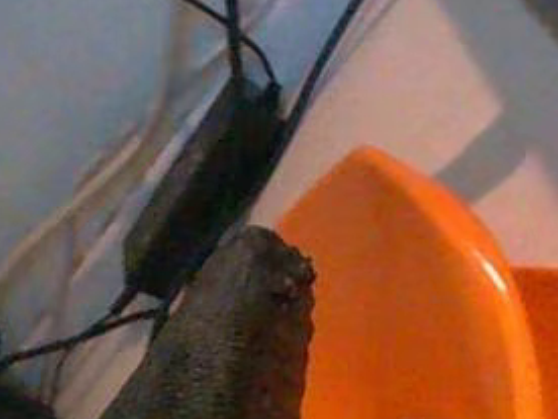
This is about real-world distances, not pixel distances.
The segment joining the point at (213, 171) and the point at (538, 183) has a length of 0.230 metres.
In the real scene, the point at (229, 140) and the point at (312, 148) are separated by 0.052 metres, point to point.
In camera coordinates, the point at (213, 171) has a depth of 0.456 metres.
The point at (538, 183) has a depth from the camera of 0.261 metres.
The image puts the point at (229, 140) at a depth of 0.451 metres.
As far as I can tell, the point at (229, 270) is 0.093 metres from the camera.
The distance between the lens and the point at (189, 140) is 0.492 metres.
